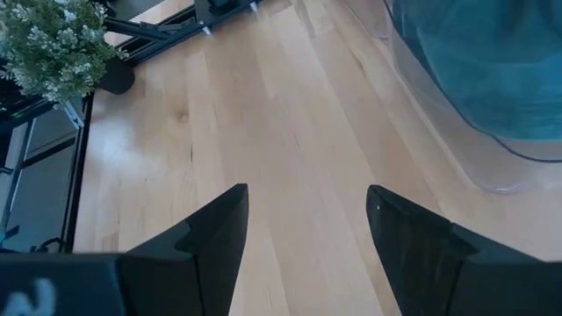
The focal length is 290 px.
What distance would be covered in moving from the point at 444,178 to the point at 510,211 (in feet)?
0.210

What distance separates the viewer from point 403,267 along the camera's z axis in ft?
0.266

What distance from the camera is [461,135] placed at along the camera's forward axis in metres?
0.321

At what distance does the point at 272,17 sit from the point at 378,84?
0.844 feet

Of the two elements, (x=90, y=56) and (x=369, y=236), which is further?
(x=90, y=56)

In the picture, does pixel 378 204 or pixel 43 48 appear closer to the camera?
pixel 378 204

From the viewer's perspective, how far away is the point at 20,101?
675 millimetres

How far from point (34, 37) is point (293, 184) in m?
0.427

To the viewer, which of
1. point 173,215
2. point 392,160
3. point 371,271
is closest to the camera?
point 371,271

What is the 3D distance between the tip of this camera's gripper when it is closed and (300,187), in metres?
0.253

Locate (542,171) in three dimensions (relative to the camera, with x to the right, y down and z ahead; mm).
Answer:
(261, 14, 280)

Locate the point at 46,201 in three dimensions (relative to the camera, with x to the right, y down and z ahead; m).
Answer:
(-1.582, 0.296, 1.911)

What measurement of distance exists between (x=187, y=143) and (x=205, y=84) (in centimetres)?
11.8

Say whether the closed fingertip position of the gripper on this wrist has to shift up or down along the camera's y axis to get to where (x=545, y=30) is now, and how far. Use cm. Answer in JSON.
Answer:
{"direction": "up", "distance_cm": 10.1}

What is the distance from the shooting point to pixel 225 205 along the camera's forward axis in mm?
86

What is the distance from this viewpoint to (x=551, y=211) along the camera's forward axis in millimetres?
264

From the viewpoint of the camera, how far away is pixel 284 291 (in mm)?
314

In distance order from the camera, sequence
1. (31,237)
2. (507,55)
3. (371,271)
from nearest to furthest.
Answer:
(507,55), (371,271), (31,237)

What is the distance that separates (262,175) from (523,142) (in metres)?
0.298

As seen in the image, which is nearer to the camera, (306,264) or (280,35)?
(306,264)

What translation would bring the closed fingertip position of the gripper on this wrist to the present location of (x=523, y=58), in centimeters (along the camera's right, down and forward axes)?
(16.3, -8.9, 9.2)

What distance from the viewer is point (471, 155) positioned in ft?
1.010

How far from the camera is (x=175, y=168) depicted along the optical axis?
0.447m

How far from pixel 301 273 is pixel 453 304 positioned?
0.898ft

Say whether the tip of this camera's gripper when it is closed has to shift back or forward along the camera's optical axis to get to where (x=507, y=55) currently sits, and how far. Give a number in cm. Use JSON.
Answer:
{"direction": "forward", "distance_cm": 9.6}

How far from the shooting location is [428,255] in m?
0.069

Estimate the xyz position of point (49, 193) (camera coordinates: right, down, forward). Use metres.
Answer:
(-1.585, 0.246, 1.937)
